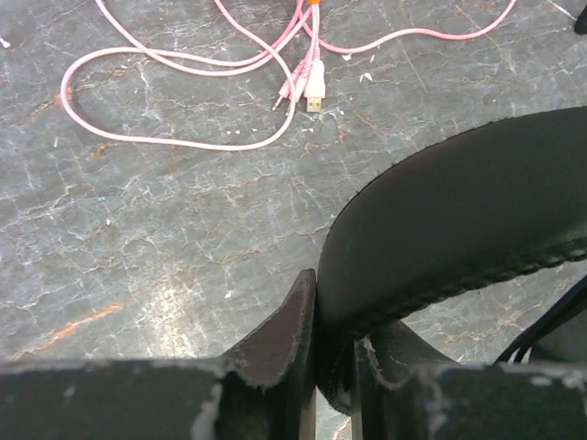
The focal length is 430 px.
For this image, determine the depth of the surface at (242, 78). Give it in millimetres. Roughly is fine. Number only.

365

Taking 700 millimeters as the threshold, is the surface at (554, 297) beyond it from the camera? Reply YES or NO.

NO.

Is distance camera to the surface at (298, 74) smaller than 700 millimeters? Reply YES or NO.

YES.

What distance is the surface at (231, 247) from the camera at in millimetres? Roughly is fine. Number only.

348

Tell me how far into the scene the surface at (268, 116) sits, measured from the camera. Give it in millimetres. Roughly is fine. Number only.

363

